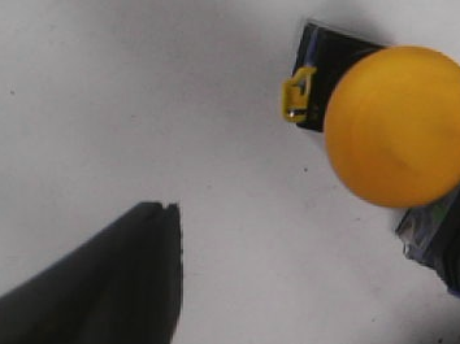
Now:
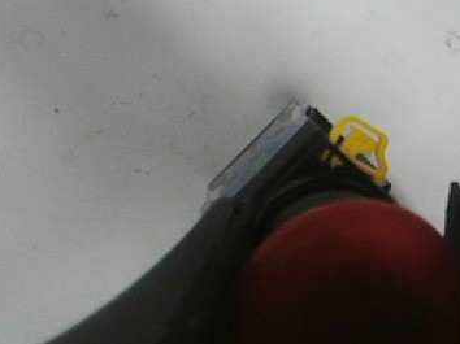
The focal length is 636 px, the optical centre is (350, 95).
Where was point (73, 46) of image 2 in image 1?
hidden
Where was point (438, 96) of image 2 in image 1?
out of view
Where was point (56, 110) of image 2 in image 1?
[311, 175]
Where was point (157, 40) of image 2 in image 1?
hidden
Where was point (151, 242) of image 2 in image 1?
[368, 279]
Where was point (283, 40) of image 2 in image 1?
out of view
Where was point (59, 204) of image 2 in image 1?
[306, 246]
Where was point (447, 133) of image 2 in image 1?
out of view
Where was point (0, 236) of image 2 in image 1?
[264, 269]
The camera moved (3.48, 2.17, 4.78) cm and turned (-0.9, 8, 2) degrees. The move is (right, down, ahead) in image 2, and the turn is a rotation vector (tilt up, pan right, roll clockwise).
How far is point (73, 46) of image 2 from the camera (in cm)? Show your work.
Match in image 1: hidden, so can't triangulate
Depth by eye: about 16.9 cm
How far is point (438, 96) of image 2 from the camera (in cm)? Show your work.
Match in image 1: out of view, so can't triangulate
Depth by eye: about 21.5 cm
